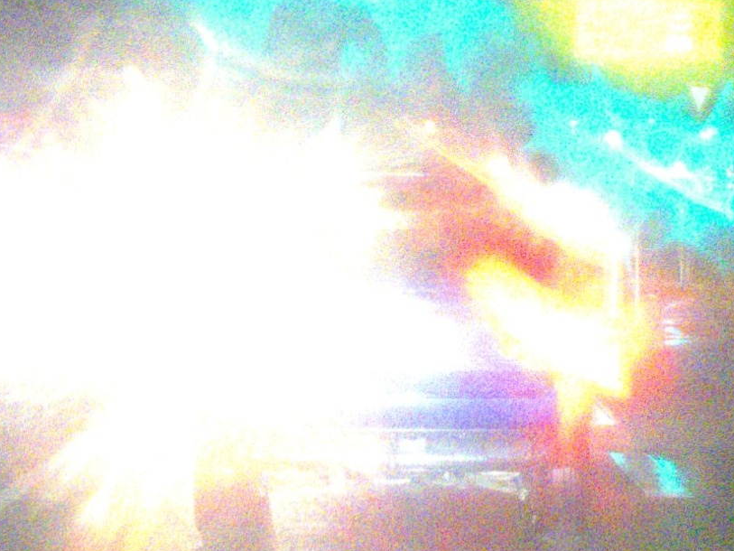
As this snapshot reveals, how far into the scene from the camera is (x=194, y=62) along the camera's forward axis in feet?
42.6

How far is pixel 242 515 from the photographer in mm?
13016

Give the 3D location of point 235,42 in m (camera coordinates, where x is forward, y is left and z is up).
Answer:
(13.07, 0.56, 0.98)

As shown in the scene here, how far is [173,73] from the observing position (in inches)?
512

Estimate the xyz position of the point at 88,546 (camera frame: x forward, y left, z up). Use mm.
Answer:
(13162, 1179, -1140)

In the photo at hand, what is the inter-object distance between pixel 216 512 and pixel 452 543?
1.00m

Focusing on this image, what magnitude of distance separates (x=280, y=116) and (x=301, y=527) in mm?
1710

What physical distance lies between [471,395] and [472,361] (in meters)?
0.14

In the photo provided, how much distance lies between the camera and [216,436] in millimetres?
13033

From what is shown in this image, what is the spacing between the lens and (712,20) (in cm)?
4363

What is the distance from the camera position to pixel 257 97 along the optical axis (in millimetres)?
13150

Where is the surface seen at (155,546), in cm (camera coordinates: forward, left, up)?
(1315, 89, -114)

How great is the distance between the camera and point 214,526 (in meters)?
12.9

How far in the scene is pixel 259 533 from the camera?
42.5 feet

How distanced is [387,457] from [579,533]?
86 cm

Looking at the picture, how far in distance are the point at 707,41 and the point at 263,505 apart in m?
31.3

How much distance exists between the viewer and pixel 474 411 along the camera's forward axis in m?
13.0
